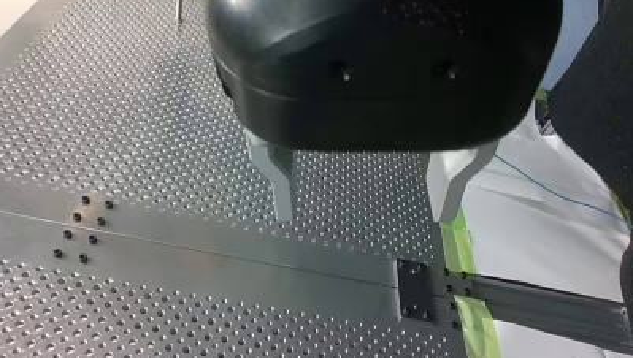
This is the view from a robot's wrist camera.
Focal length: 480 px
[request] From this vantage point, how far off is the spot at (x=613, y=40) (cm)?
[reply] about 103.8 cm
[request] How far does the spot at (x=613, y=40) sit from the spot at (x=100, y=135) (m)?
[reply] about 1.038 m
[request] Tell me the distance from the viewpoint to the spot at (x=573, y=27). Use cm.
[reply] about 137.0 cm
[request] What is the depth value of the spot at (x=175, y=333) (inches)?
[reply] about 22.2 in
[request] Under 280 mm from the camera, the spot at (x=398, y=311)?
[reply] no
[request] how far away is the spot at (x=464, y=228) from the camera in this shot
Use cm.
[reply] about 81.3 cm
